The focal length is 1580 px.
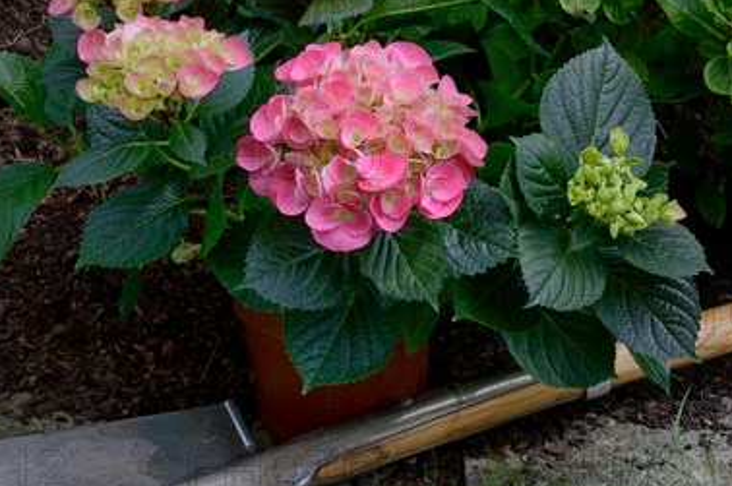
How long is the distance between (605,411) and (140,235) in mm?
1028

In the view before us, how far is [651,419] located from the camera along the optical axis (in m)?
2.96

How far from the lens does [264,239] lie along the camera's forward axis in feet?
7.36

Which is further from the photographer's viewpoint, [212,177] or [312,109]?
[212,177]

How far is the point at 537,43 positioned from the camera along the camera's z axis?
2.84 meters

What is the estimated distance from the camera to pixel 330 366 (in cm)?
235

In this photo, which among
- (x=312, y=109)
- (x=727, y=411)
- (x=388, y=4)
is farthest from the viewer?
(x=727, y=411)

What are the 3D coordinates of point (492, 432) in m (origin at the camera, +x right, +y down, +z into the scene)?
(0.24, 0.35, 2.93)

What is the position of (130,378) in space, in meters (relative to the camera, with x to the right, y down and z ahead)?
(-0.45, 0.26, 3.00)

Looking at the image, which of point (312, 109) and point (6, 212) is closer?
point (312, 109)

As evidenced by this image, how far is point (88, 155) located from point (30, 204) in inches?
9.4

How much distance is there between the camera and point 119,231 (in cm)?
242

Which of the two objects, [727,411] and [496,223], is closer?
[496,223]

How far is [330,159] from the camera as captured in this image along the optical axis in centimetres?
208

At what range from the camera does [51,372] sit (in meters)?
3.00

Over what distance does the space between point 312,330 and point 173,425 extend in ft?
1.87

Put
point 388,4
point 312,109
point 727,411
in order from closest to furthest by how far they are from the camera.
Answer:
point 312,109
point 388,4
point 727,411

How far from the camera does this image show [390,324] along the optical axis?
2385 millimetres

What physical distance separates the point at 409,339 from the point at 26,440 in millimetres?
764

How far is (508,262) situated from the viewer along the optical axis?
96.3 inches

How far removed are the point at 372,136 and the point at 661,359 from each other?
25.7 inches

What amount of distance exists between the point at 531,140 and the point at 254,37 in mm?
475

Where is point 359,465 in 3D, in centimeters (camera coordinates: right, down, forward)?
(-1, 38, 273)
